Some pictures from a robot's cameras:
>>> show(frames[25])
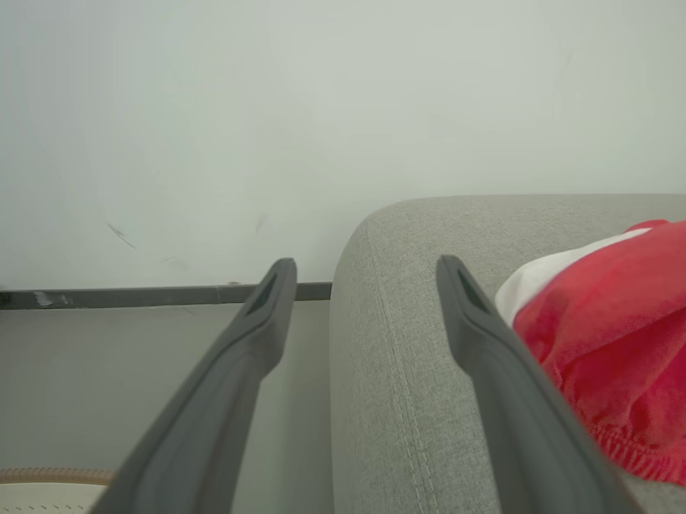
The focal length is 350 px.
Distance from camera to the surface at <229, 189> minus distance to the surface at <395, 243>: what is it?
approx. 330 mm
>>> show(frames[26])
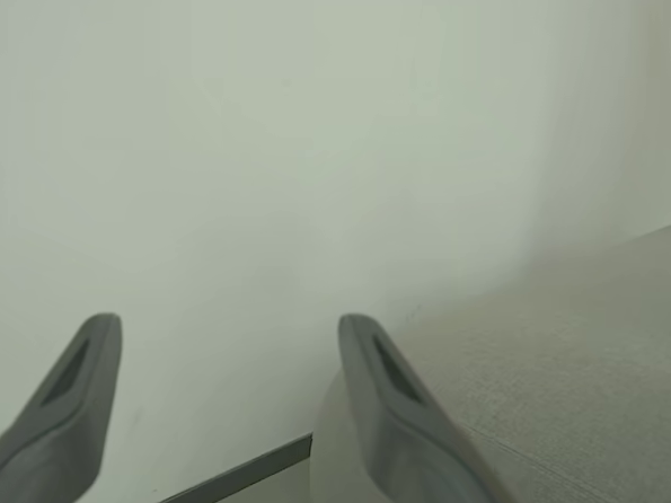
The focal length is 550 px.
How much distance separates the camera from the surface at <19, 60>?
approx. 534 mm
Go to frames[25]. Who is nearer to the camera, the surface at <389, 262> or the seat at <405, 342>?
the seat at <405, 342>
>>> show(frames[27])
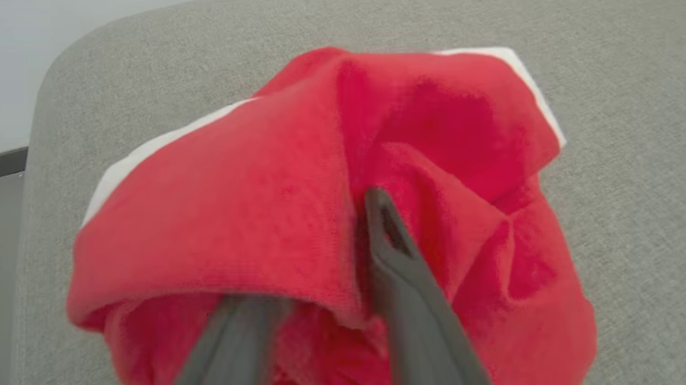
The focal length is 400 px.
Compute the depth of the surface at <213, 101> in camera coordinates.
approx. 254 mm
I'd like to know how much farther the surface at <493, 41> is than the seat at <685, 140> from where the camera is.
approx. 52 mm
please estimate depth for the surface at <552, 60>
approx. 270 mm
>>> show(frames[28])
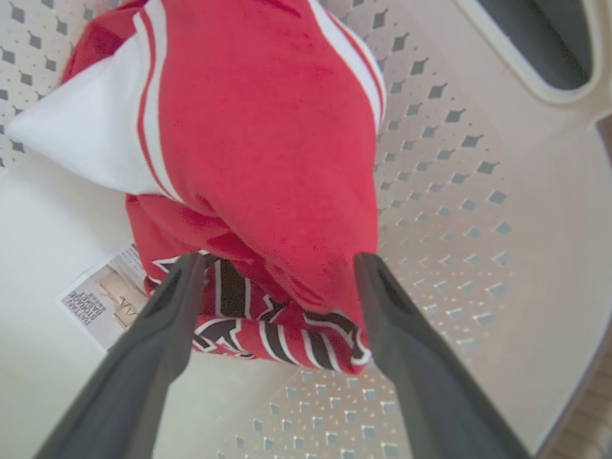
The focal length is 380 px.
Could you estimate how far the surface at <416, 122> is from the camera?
approx. 164 mm
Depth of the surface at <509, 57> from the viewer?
approx. 127 mm
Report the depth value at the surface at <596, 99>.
approx. 114 mm
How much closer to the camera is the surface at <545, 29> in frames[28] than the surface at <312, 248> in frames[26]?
597 mm
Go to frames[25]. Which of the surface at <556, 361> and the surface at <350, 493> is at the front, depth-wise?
the surface at <556, 361>
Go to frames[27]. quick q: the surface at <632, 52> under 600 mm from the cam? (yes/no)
yes
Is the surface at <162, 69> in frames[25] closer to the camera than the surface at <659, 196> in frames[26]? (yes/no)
yes
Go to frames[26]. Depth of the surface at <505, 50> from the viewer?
approx. 1046 mm
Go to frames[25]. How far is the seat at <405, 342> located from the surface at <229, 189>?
approx. 527 mm
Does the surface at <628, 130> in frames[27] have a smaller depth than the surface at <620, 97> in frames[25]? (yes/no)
yes
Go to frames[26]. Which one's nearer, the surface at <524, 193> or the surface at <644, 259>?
the surface at <644, 259>
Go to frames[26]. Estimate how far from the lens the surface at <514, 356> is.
approx. 575 mm
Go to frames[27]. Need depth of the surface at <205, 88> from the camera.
approx. 264 mm
